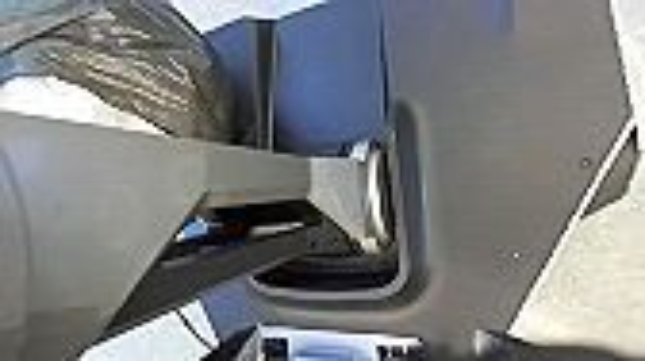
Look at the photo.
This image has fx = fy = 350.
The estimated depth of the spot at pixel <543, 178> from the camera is 34.3 centimeters.
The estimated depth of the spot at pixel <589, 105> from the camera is 33.1 centimeters.
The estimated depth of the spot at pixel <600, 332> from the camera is 56.6 centimeters.
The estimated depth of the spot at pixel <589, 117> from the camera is 33.1 centimeters.
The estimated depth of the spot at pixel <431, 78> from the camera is 38.7 centimeters.
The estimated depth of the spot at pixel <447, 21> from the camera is 38.8 centimeters.
